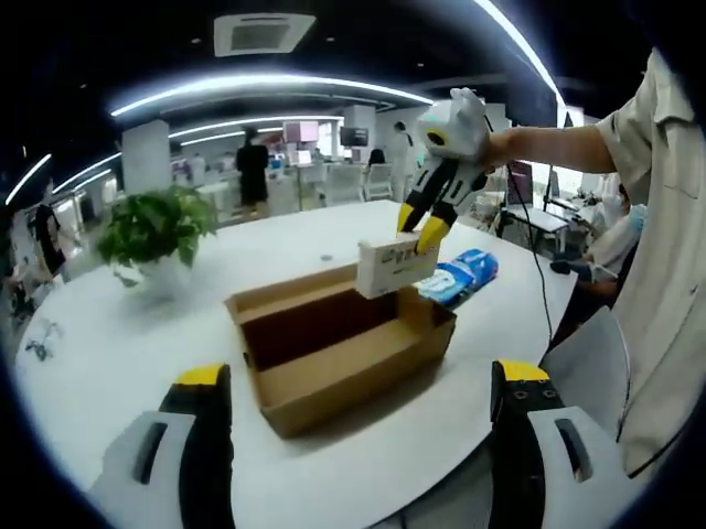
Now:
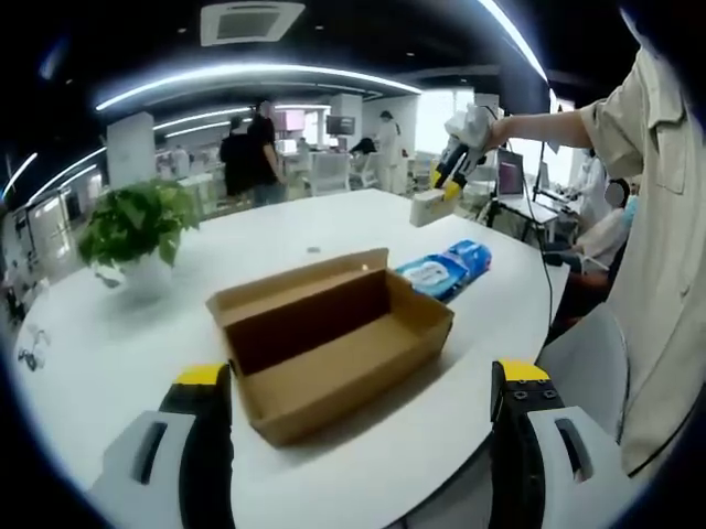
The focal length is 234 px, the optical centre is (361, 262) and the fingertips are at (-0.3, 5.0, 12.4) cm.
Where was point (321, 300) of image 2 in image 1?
[332, 303]
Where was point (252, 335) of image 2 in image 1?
[267, 332]
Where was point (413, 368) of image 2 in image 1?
[417, 367]
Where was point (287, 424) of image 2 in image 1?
[295, 412]
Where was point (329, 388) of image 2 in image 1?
[338, 383]
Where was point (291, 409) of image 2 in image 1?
[300, 398]
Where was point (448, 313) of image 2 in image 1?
[451, 317]
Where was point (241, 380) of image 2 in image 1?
[254, 373]
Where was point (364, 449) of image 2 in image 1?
[368, 442]
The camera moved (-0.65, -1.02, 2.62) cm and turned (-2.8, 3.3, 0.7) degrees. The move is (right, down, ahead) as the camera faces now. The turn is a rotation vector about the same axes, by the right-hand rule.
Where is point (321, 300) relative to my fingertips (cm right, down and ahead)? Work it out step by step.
Match in image 1: (332, 303)
Lens distortion: small
Corrected for the turn = (332, 303) rotated by (2.8, -3.3, -0.7) degrees = (319, 292)
Disparity in y = 292 - 300 = -8 px, too small to triangulate
Depth ≈ 35.0 cm
Right of the camera ≈ -6.2 cm
Down from the camera ≈ 5.8 cm
From the fingertips = (right, down, depth) - fingertips = (-6.2, 5.8, 35.0) - (-0.3, 5.0, 12.4) = (-5.9, 0.8, 22.6) cm
If I closed now, would that point be between the fingertips? no
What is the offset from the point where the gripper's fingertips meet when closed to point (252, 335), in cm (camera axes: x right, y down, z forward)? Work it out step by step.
Match in image 1: (267, 332)
Lens distortion: too large to triangulate
Depth ≈ 29.5 cm
Right of the camera ≈ -15.7 cm
Down from the camera ≈ 10.4 cm
From the fingertips = (right, down, depth) - fingertips = (-15.7, 10.4, 29.5) - (-0.3, 5.0, 12.4) = (-15.4, 5.4, 17.1) cm
If I closed now, would that point be between the fingertips? no
